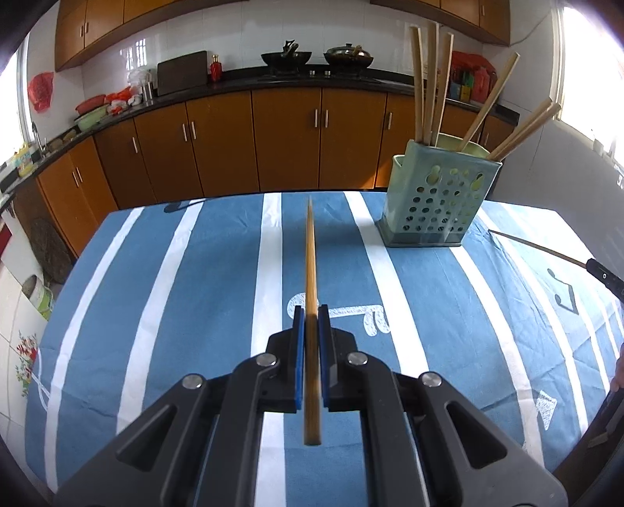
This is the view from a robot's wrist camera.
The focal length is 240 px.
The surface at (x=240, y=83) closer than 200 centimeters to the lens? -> yes
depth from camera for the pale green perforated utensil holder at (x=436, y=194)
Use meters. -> I'd say 0.245 meters.
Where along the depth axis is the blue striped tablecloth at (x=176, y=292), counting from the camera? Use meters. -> Its depth is about 0.239 meters.
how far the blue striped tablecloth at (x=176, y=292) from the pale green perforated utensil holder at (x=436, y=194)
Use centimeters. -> Somewhere around 31.9 centimeters.
